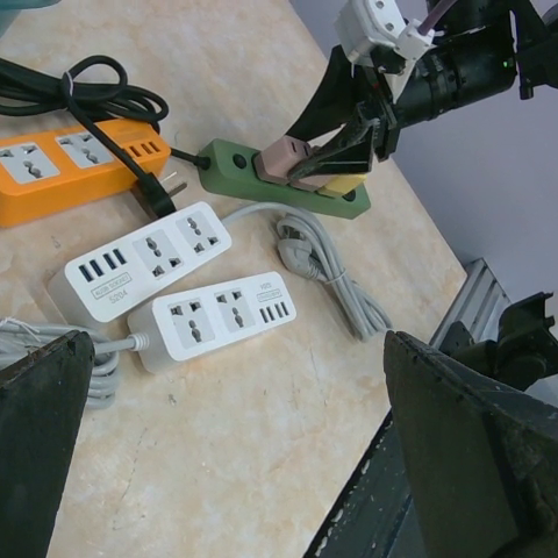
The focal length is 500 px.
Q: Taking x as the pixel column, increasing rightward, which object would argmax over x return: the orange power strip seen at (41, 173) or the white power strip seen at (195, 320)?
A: the white power strip
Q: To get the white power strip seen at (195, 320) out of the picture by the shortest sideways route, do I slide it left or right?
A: left
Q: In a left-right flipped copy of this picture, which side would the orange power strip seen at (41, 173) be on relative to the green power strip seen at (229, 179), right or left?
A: right
